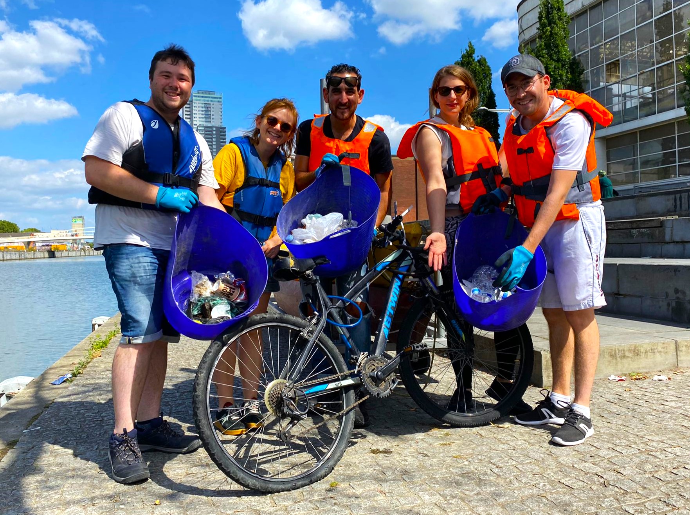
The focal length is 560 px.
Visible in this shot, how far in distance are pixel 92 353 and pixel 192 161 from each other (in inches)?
183

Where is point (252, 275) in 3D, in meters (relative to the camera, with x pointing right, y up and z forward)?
(-0.49, -0.09, 2.95)

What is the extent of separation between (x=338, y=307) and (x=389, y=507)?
1147 millimetres

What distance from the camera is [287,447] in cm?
315

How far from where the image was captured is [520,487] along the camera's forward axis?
2.64m

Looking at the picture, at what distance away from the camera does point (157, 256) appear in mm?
3078

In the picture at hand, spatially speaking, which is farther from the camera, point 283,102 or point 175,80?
point 283,102

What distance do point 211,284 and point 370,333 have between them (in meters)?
1.14

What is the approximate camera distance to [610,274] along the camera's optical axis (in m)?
6.87

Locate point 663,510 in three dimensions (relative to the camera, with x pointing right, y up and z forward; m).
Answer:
(1.35, -1.07, 2.36)

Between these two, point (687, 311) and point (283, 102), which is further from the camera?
point (687, 311)

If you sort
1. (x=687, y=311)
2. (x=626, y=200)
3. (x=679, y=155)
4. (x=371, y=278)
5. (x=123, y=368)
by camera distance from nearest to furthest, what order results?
(x=123, y=368), (x=371, y=278), (x=687, y=311), (x=626, y=200), (x=679, y=155)

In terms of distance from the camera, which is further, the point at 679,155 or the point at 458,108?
the point at 679,155

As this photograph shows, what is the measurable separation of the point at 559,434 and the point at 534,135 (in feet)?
5.79

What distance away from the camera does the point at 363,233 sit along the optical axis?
3.05 m

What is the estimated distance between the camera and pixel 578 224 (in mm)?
3326

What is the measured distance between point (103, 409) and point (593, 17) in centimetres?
3173

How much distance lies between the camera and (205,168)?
10.9 feet

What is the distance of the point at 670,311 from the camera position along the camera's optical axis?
232 inches

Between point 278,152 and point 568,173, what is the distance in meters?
1.85

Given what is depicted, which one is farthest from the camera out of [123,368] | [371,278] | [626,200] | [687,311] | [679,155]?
[679,155]

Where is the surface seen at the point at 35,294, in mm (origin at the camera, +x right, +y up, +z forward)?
(-14588, -1743, 26203)

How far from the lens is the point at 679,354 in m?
4.83
